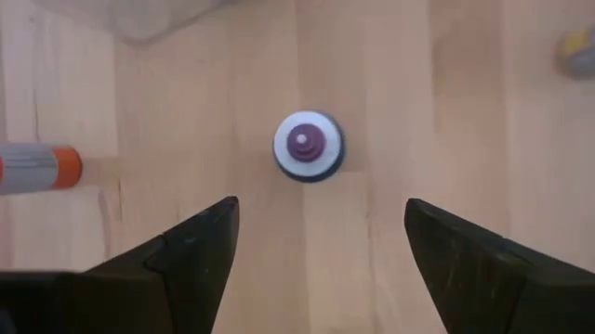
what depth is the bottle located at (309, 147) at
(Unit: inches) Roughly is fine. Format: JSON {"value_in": 4}
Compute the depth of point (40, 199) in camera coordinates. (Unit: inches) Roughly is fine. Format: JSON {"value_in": 9}
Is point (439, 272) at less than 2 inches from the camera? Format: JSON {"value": false}
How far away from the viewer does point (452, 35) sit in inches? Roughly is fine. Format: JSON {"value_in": 8}
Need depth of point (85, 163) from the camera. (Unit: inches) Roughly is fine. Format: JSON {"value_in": 9}
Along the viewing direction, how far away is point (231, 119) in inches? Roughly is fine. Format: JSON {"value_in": 9}
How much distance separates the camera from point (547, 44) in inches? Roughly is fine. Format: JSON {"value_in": 8}
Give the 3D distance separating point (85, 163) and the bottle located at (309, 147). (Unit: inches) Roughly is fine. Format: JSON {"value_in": 8}
